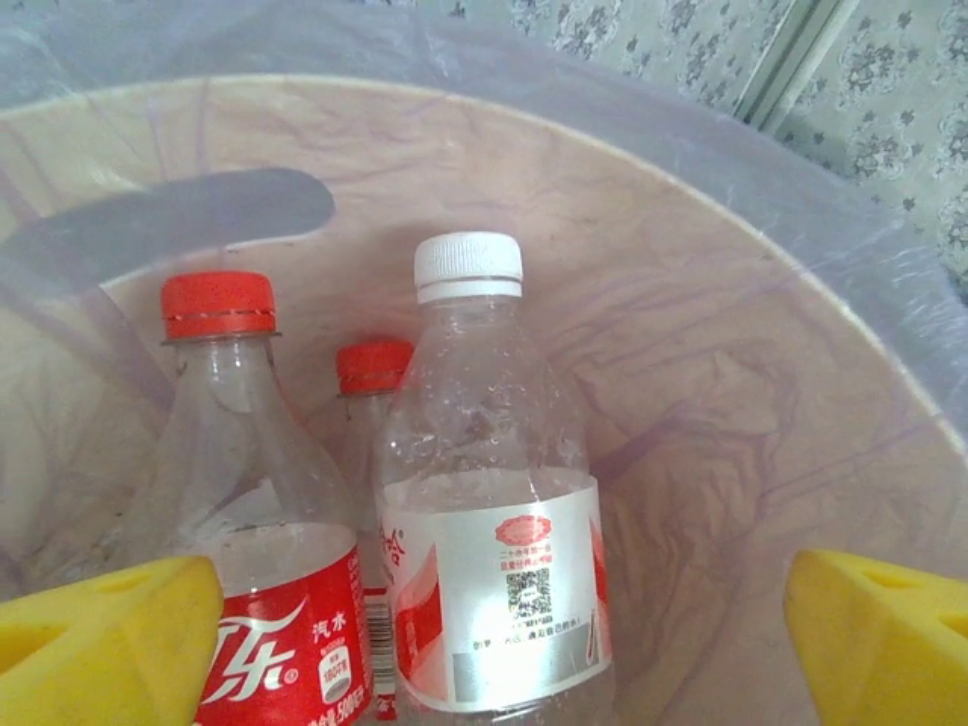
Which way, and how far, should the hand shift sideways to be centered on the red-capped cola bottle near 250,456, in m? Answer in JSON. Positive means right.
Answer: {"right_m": -0.067}
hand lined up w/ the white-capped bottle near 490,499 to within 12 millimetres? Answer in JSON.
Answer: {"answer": false}
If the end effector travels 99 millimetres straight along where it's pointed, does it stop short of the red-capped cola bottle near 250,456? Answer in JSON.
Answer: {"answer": false}
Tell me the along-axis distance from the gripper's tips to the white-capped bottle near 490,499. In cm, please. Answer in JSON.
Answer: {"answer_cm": 5.2}
